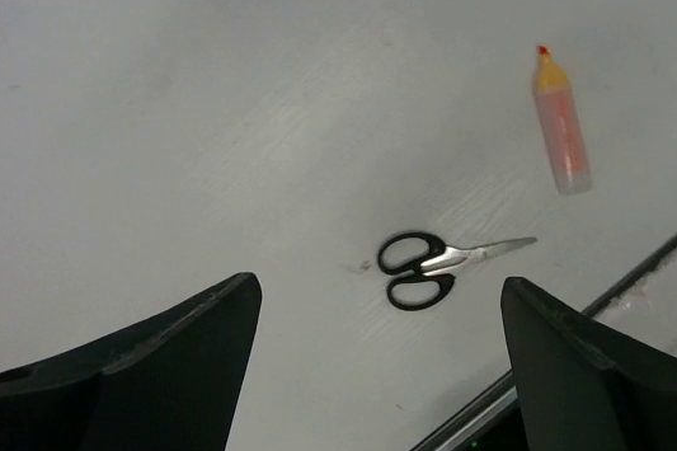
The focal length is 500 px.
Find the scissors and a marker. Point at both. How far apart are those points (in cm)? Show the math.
Scissors: pixel (429, 267), depth ≈ 36.7 cm
Marker: pixel (560, 125), depth ≈ 34.6 cm
Gap in the image plane ≈ 13.5 cm
Depth gap = 36.7 − 34.6 = 2.1 cm
Total distance = √(gap in the image plane² + depth gap²) = √(13.5² + 2.1²) = 13.7 cm
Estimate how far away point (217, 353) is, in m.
0.117
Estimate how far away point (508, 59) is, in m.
0.338
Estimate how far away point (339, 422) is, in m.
0.396
